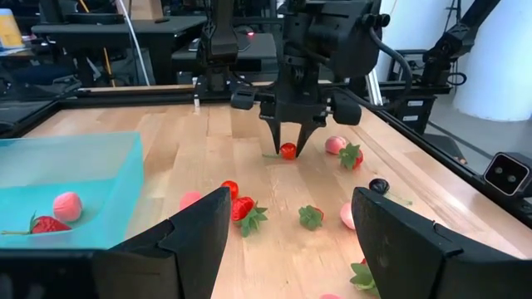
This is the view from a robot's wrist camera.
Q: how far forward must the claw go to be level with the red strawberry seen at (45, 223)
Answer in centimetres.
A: 12 cm
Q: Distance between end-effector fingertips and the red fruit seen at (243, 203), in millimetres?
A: 192 mm
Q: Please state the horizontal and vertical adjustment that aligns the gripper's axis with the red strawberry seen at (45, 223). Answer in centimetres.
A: 23 cm to the left; 10 cm down
